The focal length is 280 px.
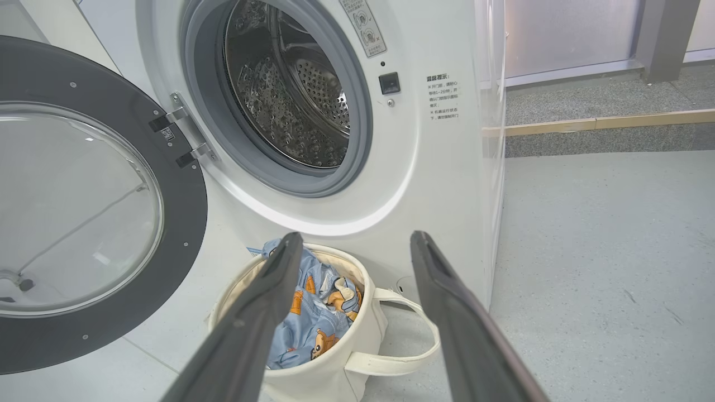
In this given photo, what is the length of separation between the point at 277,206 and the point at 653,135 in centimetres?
102.8

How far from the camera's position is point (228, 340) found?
0.063 metres

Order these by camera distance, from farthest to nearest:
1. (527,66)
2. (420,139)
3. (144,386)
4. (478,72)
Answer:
(527,66) → (144,386) → (420,139) → (478,72)

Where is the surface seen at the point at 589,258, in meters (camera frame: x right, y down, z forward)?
(0.495, 0.127, 0.569)

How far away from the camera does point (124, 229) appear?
1.493 ft

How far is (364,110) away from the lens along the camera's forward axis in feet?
1.141

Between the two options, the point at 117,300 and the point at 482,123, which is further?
the point at 117,300

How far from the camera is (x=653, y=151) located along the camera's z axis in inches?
29.51

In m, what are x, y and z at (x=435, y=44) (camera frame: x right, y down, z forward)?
(0.075, -0.145, 0.255)

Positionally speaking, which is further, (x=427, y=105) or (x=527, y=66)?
(x=527, y=66)

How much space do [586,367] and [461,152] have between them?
1.402 ft

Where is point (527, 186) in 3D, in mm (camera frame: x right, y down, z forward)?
(501, -36, 799)

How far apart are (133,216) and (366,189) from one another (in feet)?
1.307

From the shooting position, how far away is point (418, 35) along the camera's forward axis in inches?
10.11

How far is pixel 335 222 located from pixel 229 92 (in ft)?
1.036

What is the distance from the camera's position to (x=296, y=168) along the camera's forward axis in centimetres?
56.7

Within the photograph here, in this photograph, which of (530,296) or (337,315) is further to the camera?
(530,296)

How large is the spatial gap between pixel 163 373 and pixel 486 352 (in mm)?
858

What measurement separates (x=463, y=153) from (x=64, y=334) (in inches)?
25.49

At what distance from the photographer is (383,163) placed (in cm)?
39.4

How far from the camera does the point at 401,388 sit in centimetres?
48.1

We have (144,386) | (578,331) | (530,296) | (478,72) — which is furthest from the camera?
(144,386)

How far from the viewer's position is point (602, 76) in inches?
36.53
